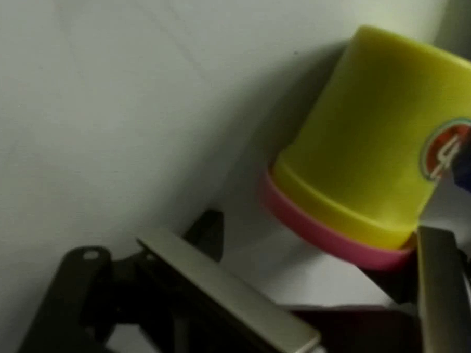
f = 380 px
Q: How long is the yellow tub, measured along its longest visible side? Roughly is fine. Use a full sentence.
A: The estimated length of the yellow tub is 2 in.
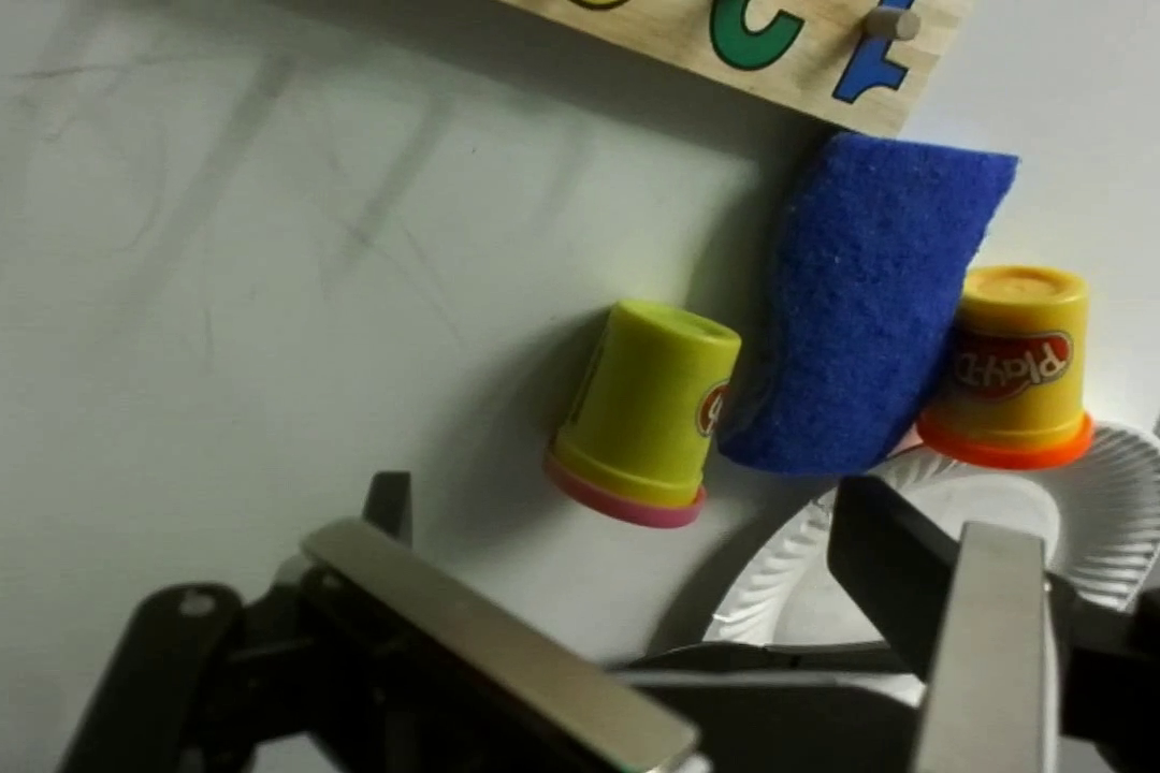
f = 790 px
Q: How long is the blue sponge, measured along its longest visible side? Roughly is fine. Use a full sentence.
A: The estimated length of the blue sponge is 4 in.
